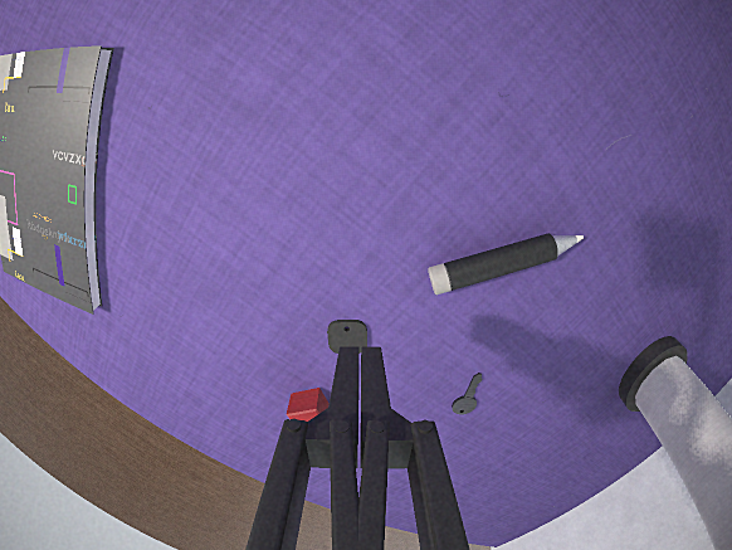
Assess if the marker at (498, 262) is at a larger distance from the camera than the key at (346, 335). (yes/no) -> no
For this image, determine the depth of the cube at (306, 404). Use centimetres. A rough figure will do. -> around 24 centimetres
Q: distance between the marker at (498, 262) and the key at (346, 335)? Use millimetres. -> around 112 millimetres
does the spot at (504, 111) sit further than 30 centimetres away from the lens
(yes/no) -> no
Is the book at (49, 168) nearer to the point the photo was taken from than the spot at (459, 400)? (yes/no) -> yes
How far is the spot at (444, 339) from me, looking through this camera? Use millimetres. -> around 236 millimetres
